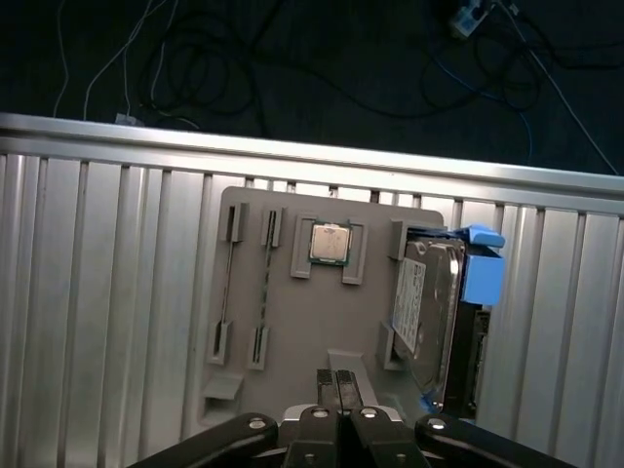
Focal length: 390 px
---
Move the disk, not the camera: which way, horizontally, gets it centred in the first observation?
left
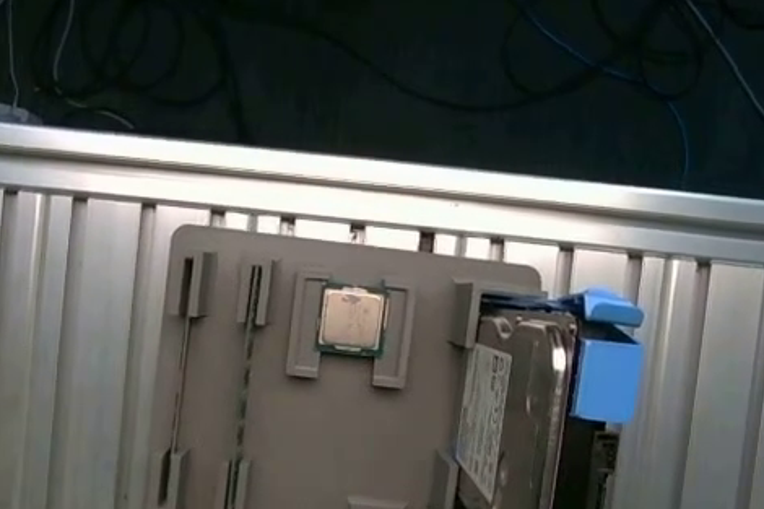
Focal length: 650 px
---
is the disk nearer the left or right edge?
right
